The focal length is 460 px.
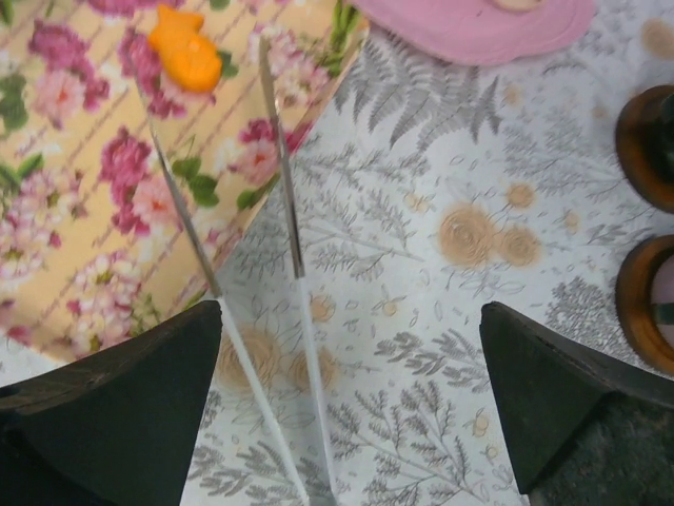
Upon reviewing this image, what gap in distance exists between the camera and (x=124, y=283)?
10.78 inches

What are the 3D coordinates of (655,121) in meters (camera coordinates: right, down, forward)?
(0.251, -0.103, 0.348)

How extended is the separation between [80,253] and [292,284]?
12.6cm

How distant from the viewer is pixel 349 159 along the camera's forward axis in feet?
1.037

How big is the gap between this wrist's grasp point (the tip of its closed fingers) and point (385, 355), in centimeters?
15.8

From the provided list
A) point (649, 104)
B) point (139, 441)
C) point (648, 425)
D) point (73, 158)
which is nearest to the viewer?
point (648, 425)

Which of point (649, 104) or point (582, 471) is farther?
point (649, 104)

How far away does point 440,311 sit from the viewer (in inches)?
12.15

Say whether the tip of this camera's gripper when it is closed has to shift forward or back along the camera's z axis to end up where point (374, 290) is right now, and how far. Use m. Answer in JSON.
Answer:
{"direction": "forward", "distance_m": 0.154}

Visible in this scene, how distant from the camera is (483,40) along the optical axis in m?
0.339

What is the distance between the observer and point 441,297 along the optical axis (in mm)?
310

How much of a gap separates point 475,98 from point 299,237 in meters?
0.173

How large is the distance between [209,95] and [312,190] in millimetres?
91

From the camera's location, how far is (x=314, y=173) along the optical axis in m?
0.310

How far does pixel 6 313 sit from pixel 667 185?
461 millimetres

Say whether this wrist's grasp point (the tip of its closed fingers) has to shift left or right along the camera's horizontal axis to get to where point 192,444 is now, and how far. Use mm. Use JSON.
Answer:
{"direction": "left", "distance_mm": 44}

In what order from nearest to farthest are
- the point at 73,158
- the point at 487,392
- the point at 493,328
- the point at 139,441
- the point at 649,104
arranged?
the point at 139,441 → the point at 493,328 → the point at 73,158 → the point at 487,392 → the point at 649,104

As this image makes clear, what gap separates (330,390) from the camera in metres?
0.287

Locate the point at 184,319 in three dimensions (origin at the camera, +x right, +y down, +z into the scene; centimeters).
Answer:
(-4.1, 1.8, 12.3)

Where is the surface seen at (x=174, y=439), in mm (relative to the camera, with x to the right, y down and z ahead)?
(-40, 46, 113)

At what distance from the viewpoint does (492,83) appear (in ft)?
1.140

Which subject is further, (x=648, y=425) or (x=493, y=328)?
(x=493, y=328)

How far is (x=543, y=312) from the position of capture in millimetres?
322

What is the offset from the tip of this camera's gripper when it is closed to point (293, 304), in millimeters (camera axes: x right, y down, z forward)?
(-32, 13, 144)

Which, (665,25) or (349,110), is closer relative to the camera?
(349,110)

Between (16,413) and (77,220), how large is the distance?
24.4cm

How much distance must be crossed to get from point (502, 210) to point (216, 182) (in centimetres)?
20.2
